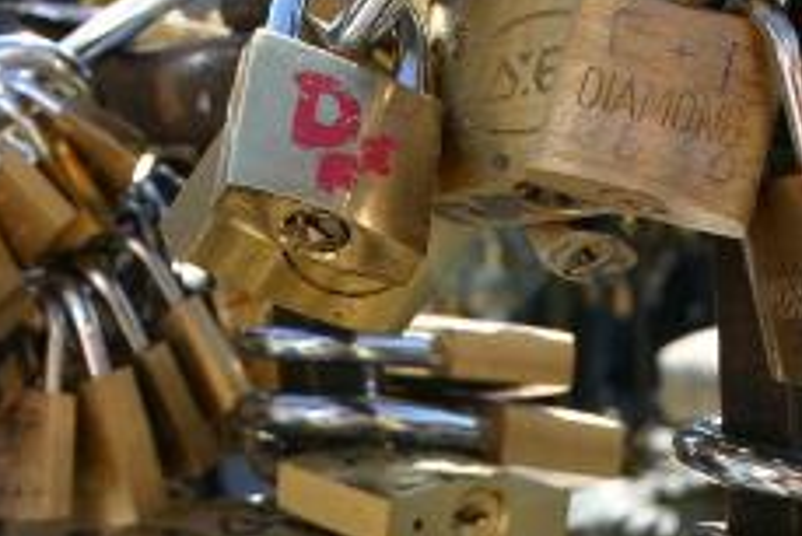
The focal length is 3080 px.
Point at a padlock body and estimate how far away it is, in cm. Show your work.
Location: (316, 183)
Edge pixels: (292, 306), (337, 57)
Size in pixels = √((337 - 292)² + (306 - 57)²) = 253 px
Actual size ≈ 4.9 cm
Depth = focal length · actual size / size in pixels = 3080 · 4.9 / 253 = 59.7 cm
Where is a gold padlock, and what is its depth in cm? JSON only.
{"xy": [656, 92], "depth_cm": 53.7}
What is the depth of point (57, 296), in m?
0.79
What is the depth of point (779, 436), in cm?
58.2
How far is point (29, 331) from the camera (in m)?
0.79
